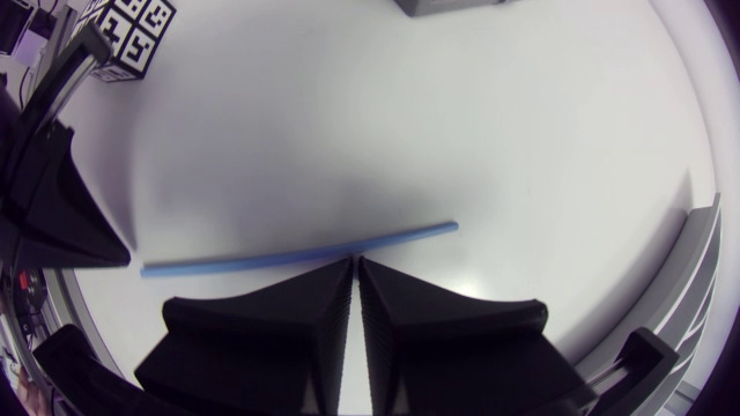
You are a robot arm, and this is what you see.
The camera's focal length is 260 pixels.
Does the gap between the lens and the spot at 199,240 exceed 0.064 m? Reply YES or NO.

YES

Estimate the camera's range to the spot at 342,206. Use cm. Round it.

12 cm

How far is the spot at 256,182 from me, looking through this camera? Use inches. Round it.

5 in

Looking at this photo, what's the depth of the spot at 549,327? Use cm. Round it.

11 cm

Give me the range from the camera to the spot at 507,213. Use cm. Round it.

11 cm

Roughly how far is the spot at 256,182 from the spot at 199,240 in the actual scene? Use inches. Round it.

2 in

